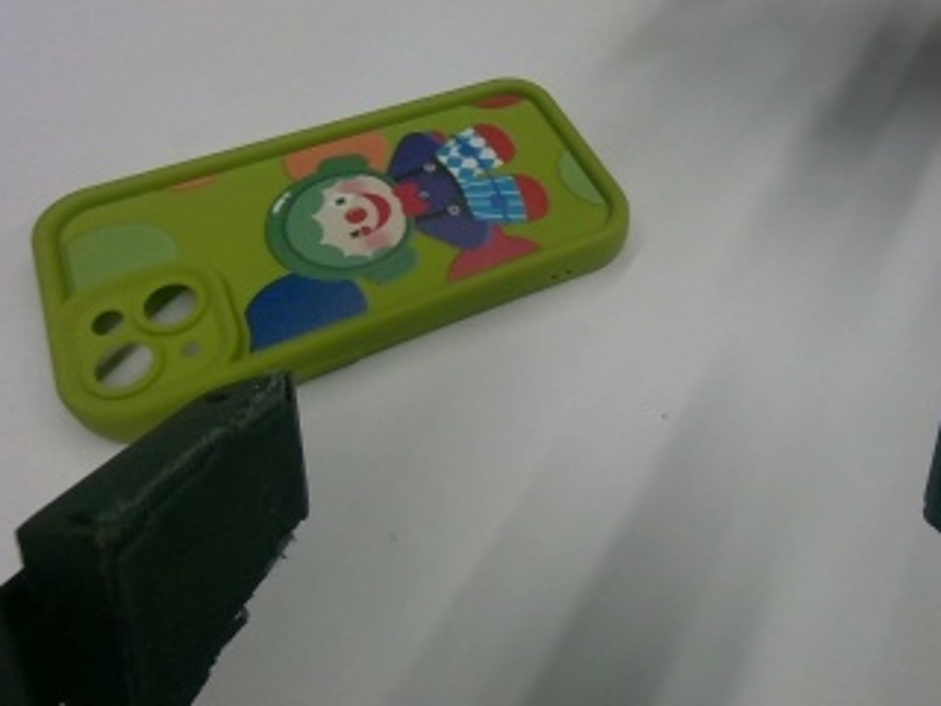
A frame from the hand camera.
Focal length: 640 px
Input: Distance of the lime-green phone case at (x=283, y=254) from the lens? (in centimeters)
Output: 16.9 cm
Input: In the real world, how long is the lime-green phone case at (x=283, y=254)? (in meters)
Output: 0.149 m
